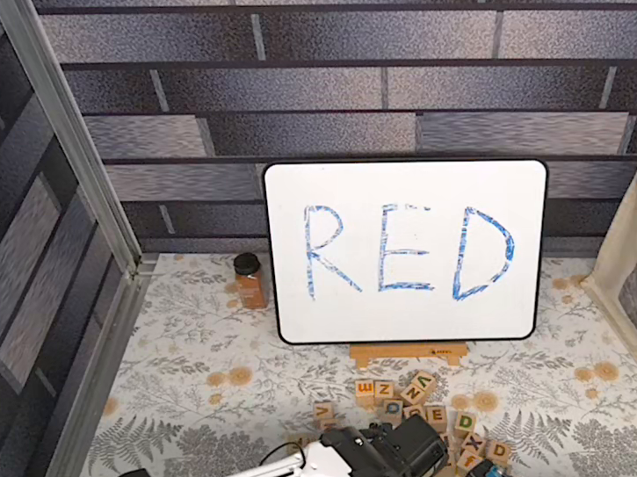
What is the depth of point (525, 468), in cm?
96.1
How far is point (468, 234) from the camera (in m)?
0.96
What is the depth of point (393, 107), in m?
1.04
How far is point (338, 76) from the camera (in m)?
1.00
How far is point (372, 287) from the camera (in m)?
1.00
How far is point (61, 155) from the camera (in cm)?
104.7
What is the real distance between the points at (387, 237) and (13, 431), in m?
0.61
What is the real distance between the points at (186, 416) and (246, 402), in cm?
9.5
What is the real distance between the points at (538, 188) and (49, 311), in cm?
78.3
